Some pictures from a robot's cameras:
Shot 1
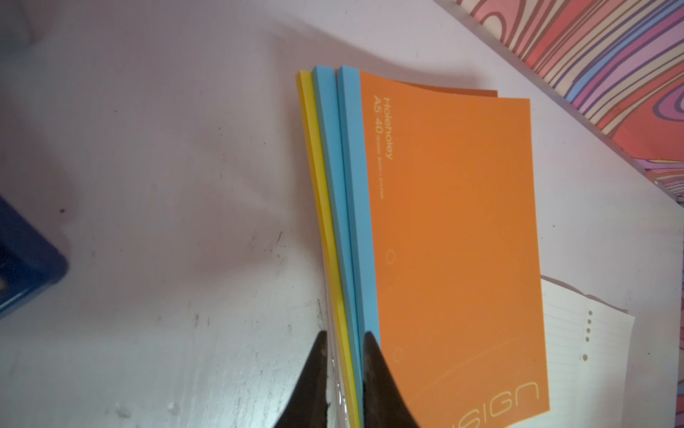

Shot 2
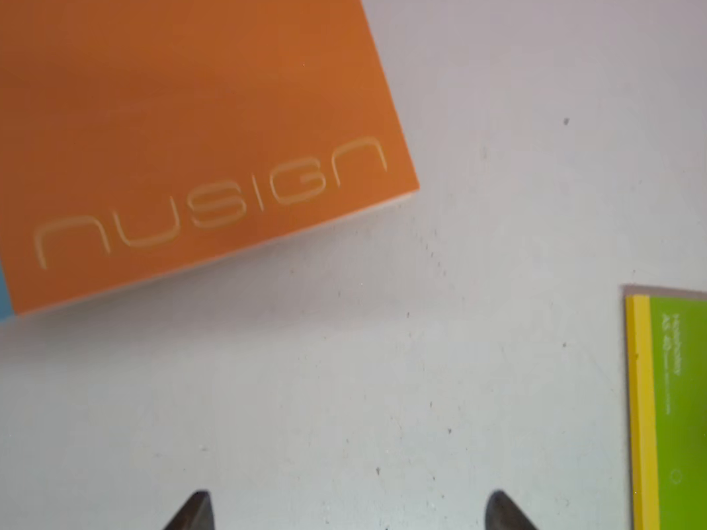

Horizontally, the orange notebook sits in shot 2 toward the left.
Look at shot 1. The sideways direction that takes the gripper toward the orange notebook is right.
